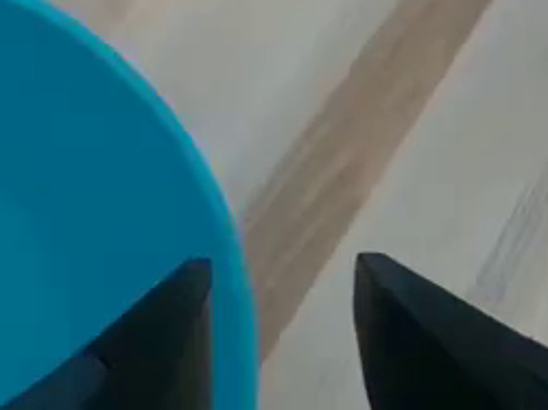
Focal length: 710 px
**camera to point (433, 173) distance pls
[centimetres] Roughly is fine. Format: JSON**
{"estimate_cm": 23}

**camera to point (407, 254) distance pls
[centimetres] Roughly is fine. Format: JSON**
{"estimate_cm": 22}

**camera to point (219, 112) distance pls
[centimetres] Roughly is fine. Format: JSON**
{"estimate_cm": 21}

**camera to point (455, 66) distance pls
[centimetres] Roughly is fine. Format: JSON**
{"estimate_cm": 24}

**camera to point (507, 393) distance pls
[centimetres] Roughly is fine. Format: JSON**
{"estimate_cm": 7}

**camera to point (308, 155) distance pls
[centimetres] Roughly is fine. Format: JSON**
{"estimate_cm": 22}

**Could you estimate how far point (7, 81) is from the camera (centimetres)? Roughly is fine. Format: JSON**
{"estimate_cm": 14}

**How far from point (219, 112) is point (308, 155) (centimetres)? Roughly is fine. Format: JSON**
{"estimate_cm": 3}

